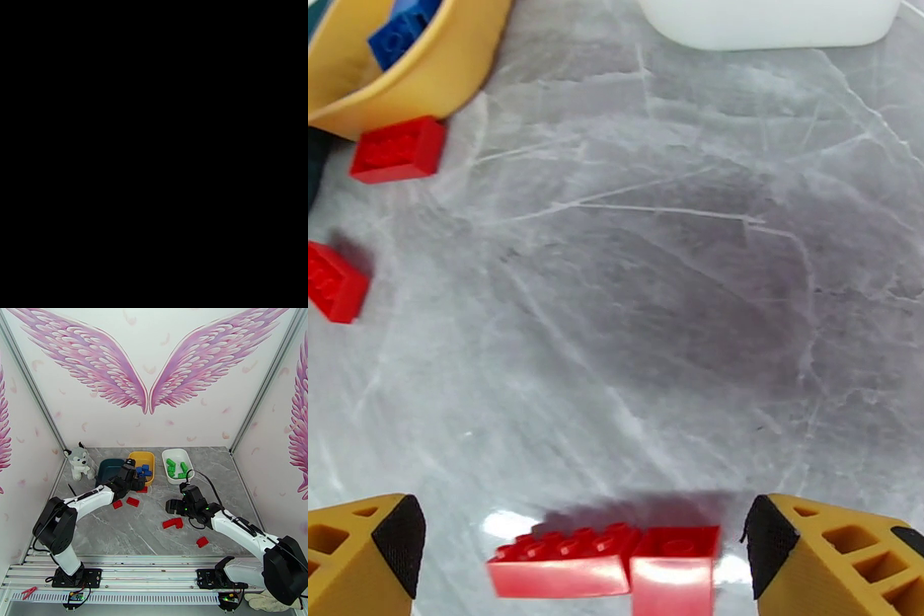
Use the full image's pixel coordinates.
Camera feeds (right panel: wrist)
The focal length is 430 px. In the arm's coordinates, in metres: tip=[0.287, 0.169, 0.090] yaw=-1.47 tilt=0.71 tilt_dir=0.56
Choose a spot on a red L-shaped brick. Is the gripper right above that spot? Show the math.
Red L-shaped brick: at (610, 563)
Going straight down, the gripper lands at: (661, 455)
Offset right in the picture ≈ -0.012 m
Offset up in the picture ≈ -0.039 m
Picture right, in the arm's axes = (cos(yaw), sin(yaw)) = (cos(-1.47), sin(-1.47)) = (0.101, -0.995)
Picture up, in the arm's axes = (-sin(yaw), cos(yaw)) = (0.995, 0.101)
Move = offset right × picture right + offset up × picture up = -0.012 × (0.101, -0.995) + (-0.039) × (0.995, 0.101) = (-0.040, 0.008) m
Target = tip + move = (0.287, 0.169) + (-0.040, 0.008) = (0.247, 0.177) m
Distance to move = √((-0.040)² + 0.008²) = 0.041 m
Lined up (within 0.02 m)? 0.041 ≥ 0.02, so no
